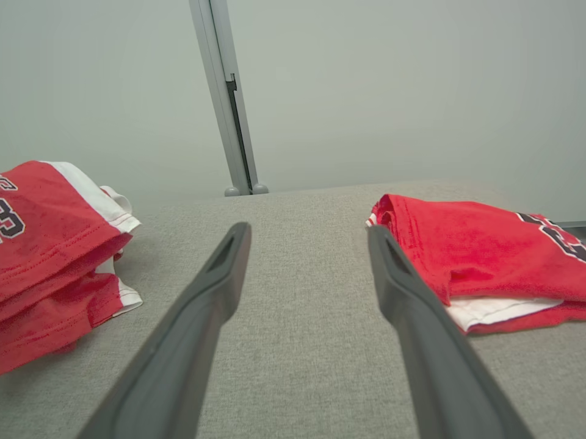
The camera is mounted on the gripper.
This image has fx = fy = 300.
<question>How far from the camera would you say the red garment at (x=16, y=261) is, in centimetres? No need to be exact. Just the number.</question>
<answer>21</answer>
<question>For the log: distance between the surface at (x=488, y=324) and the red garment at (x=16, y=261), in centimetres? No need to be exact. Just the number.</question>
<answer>34</answer>
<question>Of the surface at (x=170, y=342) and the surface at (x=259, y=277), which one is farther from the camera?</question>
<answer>surface at (x=259, y=277)</answer>
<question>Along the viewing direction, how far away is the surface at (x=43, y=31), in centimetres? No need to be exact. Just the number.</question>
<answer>58</answer>
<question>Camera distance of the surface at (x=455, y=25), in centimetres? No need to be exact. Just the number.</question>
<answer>55</answer>
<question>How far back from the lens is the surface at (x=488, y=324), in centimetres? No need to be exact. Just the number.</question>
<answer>20</answer>
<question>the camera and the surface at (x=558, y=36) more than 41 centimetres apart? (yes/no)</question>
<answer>yes</answer>
